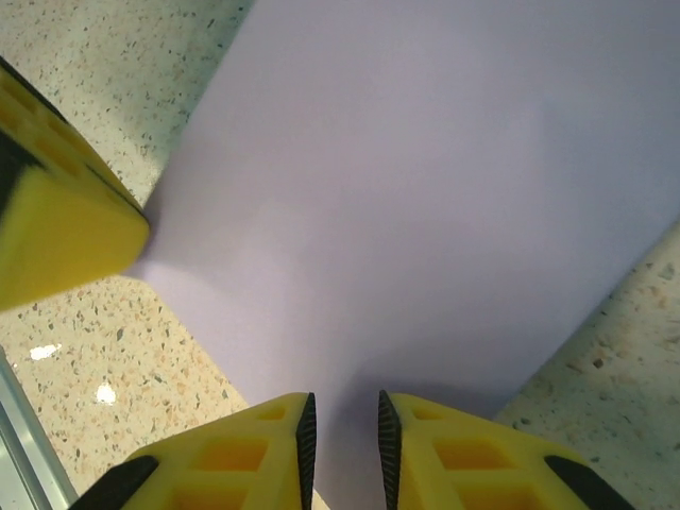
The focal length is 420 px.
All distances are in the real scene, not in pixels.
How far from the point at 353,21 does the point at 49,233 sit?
0.356 feet

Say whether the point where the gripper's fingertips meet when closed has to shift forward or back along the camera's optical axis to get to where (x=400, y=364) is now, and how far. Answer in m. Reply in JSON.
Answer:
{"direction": "forward", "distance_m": 0.023}

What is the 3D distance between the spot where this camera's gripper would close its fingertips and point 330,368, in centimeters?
3.3

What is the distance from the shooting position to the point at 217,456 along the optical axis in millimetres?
70

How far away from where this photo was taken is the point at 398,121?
125 millimetres

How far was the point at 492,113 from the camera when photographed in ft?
0.37

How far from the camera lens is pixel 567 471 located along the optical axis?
0.06 meters

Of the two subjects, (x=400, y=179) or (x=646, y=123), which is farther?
(x=400, y=179)

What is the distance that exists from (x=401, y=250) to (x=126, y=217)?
72mm

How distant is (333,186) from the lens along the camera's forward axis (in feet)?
0.44

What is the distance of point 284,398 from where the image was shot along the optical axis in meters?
0.09

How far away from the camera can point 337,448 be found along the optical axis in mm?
119

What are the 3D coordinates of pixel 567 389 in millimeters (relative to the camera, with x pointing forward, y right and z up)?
(99, 55, -31)

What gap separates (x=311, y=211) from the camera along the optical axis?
136 mm

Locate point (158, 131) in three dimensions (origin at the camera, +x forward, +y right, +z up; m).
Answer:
(0.174, -0.077, 0.054)

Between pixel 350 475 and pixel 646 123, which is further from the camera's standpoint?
pixel 350 475

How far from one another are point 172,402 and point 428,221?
114 mm

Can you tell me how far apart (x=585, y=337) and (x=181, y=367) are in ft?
0.43

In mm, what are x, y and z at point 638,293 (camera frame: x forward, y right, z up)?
(95, 69, -8)

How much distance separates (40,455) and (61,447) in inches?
0.58

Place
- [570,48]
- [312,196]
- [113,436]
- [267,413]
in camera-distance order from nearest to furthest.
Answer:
[267,413]
[570,48]
[312,196]
[113,436]

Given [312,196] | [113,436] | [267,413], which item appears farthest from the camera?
[113,436]

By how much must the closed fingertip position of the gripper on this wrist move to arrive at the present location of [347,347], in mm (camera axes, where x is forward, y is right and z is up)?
(31, 0, 8)

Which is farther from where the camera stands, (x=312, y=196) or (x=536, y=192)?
(x=312, y=196)

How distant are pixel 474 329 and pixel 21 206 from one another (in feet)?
0.34

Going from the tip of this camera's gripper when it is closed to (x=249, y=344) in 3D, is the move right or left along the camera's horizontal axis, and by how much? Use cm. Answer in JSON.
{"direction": "left", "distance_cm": 3.2}

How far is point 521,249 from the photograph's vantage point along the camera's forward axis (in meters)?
0.11
